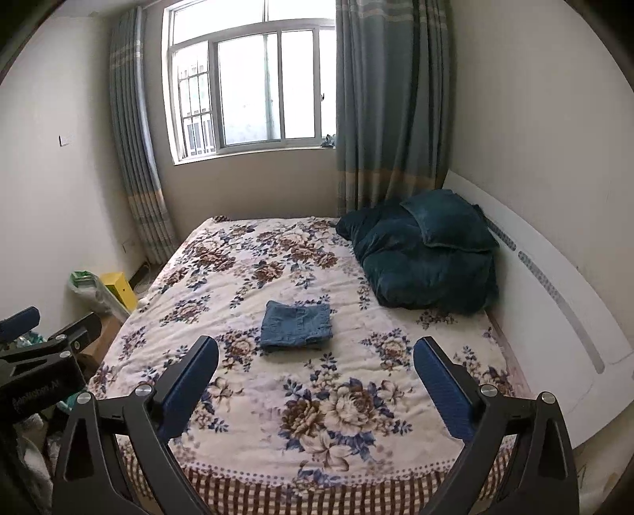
**Question:** distance from camera to point (x=292, y=366) (millimeters)?
**Answer:** 823 mm.

**Question:** Between point (x=233, y=390) and point (x=390, y=144), which is further from where the shot was taken?
**Answer:** Point (x=390, y=144).

**Question:** Which one's nearer, point (x=436, y=219) or point (x=160, y=142)?
**Answer:** Point (x=436, y=219).

**Question:** Which would the camera see as farther away: point (x=241, y=318) or point (x=428, y=197)?
**Answer:** Point (x=428, y=197).

**Question:** For the log: distance between point (x=292, y=366) and point (x=233, y=390) (millimeters)?
**Answer:** 228 mm.

